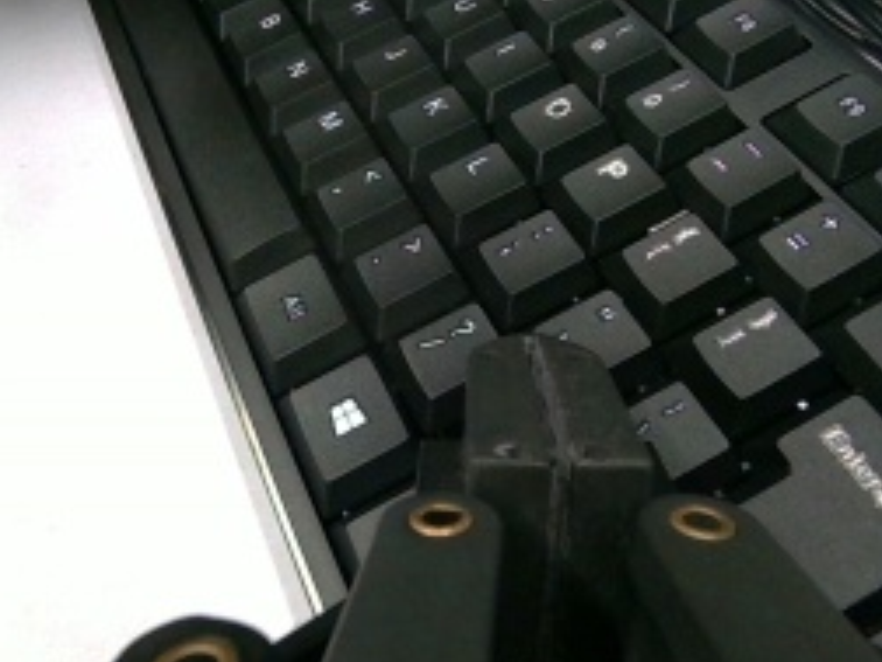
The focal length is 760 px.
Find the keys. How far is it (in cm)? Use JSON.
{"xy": [586, 183], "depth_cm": 13.1}
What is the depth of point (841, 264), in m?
0.114
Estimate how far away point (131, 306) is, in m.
0.159
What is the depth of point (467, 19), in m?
0.158
